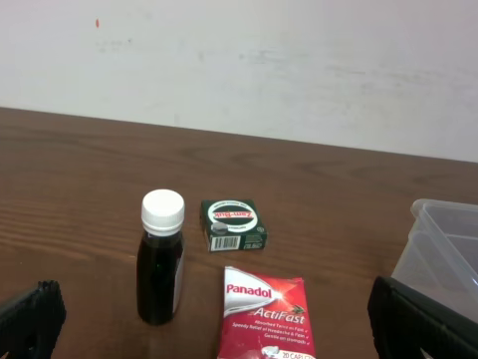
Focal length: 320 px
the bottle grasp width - 0.034 metres
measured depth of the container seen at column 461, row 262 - 0.227 metres
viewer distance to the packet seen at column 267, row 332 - 0.234 metres
